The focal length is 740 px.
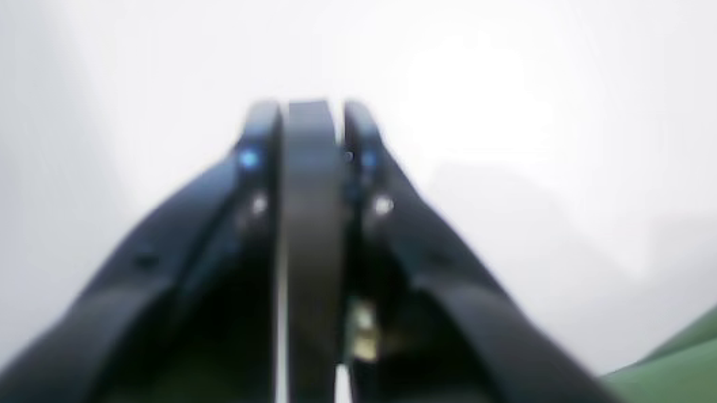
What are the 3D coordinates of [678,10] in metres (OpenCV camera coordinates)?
(0.077, -0.047, 0.184)

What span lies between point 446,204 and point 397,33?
0.150 feet

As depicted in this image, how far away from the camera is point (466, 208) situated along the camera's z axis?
0.183 m

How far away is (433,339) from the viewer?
8.2cm

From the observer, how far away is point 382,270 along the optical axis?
0.094m

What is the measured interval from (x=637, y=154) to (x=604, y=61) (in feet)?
0.078

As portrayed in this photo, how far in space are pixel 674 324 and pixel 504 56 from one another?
2.95 inches

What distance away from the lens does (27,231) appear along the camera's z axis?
192 millimetres

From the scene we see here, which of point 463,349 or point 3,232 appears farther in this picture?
point 3,232

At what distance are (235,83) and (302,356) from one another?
0.353ft

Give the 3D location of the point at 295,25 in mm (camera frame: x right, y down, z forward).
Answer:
(-17, -46, 192)

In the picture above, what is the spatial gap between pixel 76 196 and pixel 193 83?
0.043 meters

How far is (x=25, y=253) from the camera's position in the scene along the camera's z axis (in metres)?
0.192

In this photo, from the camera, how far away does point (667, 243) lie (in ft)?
0.587

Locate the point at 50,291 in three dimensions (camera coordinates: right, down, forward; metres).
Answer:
(-0.081, 0.024, 0.190)

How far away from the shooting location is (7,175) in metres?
0.194

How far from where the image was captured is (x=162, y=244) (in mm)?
88

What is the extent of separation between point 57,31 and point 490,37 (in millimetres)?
116

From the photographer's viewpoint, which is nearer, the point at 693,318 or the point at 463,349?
the point at 463,349

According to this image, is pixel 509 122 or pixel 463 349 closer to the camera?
pixel 463 349

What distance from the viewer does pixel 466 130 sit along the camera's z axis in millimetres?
185
